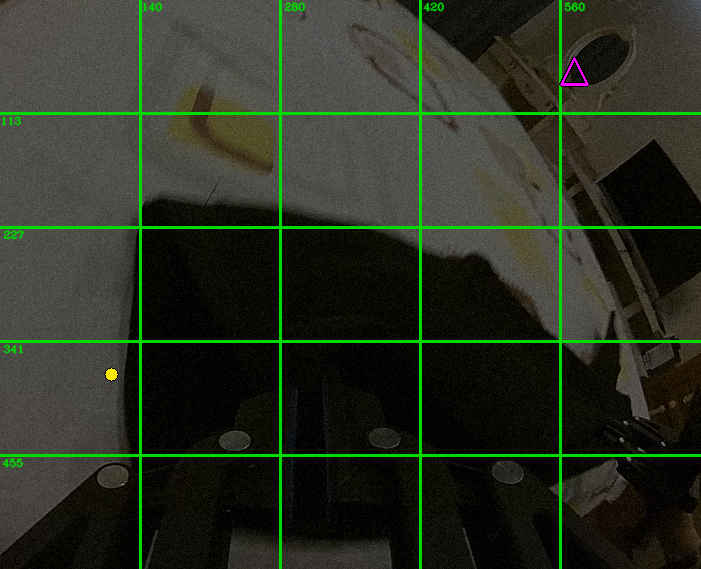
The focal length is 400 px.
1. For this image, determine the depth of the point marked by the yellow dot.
About 13.8 cm.
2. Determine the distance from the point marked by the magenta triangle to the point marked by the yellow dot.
About 367.6 cm.
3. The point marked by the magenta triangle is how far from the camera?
About 260.4 cm.
